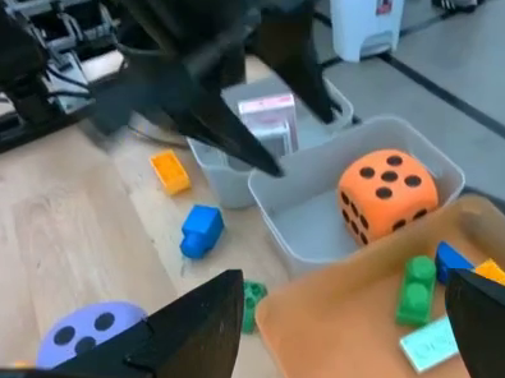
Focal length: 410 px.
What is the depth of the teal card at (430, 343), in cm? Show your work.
Actual span ≈ 3.5 cm
Edges: (422, 327), (440, 363)
Span in pixels = √((440 - 422)² + (363 - 327)²) = 40 px
Distance = focal length · actual span / span in pixels = 410 · 3.5 / 40 = 35.9 cm
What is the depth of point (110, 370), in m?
0.057
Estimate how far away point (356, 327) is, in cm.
40.2
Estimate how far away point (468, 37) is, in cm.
235.8
